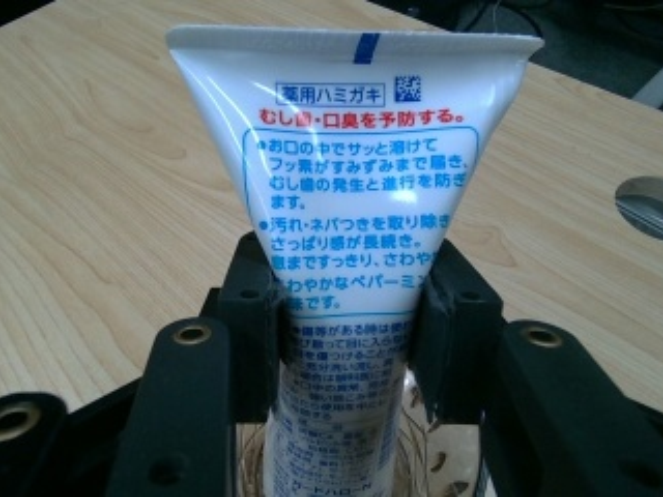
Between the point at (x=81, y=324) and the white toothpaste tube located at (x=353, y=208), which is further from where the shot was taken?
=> The point at (x=81, y=324) is deeper.
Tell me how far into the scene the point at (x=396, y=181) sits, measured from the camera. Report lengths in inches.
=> About 3.2 in.
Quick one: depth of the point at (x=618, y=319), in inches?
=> Maybe 9.1 in.
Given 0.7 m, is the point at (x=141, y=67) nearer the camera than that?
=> yes
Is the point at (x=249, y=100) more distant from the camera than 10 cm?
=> no
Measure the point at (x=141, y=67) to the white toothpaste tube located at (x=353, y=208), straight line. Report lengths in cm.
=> About 36.3 cm.
